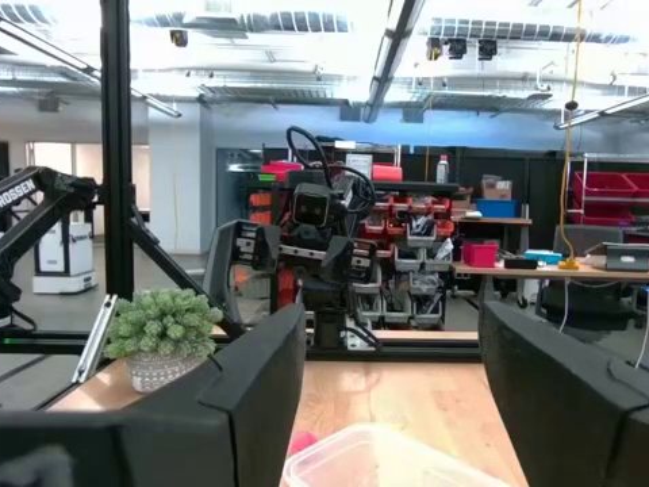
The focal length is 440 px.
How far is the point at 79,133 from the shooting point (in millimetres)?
3978

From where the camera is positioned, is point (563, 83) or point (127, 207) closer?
point (127, 207)

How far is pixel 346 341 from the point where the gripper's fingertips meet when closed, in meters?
0.692

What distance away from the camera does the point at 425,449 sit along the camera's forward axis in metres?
0.394

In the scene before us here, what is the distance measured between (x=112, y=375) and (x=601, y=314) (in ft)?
9.627

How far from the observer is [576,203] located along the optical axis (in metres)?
3.081

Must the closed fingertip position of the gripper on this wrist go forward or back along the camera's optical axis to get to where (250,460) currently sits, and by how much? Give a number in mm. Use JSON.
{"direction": "back", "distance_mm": 41}

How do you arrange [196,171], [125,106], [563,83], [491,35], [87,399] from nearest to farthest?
[87,399] → [125,106] → [491,35] → [563,83] → [196,171]

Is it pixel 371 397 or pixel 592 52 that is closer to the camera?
pixel 371 397

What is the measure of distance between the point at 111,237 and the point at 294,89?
2954mm

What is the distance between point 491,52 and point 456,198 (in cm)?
113.8

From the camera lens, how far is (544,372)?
0.074 meters

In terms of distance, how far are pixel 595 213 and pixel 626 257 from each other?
1.259m

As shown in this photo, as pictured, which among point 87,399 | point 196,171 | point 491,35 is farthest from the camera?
point 196,171

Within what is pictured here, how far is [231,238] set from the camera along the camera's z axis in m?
0.561

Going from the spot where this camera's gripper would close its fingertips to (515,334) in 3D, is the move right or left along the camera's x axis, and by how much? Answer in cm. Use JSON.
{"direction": "right", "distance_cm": 2.1}

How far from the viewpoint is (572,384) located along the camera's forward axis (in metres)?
0.065

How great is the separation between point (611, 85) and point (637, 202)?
852 mm

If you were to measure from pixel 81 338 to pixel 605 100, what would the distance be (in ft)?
11.881

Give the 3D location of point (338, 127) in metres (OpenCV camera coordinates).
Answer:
(0.128, -0.987, 3.752)

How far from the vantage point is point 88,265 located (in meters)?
4.035

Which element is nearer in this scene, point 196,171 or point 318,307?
point 318,307

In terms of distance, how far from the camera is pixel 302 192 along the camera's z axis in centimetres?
56.8

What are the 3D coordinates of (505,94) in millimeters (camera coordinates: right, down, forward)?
(1344, -1110, 3178)

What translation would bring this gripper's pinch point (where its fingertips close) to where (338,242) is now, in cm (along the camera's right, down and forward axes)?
(0.2, -2.0, 44.4)

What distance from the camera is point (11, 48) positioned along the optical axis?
3.193 meters

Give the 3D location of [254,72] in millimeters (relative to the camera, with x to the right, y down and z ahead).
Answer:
(-510, -1268, 3284)
